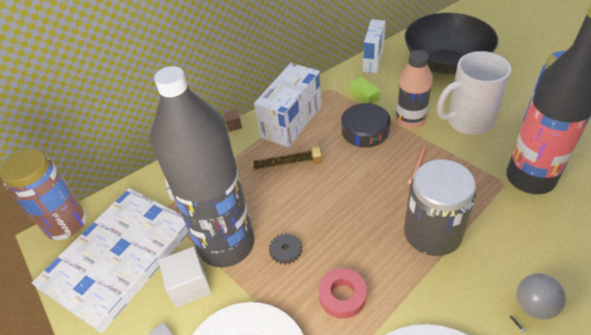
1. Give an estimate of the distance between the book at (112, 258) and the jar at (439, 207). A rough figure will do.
Approx. 46 cm
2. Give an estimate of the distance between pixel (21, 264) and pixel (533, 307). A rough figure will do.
Approx. 145 cm
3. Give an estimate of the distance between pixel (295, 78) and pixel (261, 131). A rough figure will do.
Approx. 11 cm
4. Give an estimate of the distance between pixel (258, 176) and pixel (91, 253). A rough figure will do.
Approx. 28 cm
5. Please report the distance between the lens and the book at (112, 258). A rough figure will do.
Approx. 70 cm
